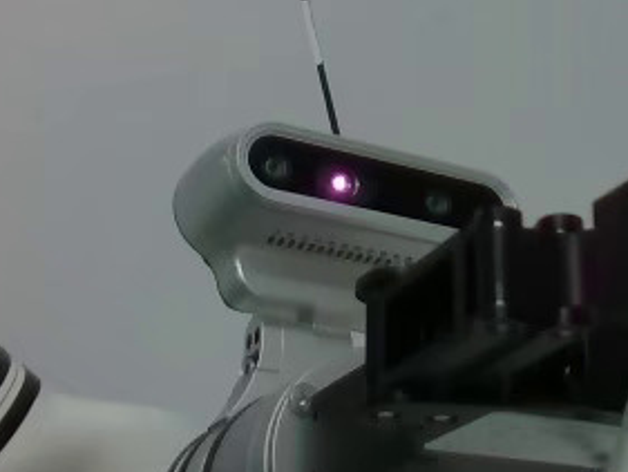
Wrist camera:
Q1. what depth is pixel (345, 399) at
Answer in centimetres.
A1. 30.3 cm.

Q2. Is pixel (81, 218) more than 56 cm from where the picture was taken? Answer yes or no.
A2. Yes.

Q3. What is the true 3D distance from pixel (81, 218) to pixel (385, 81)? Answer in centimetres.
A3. 18.6 cm.

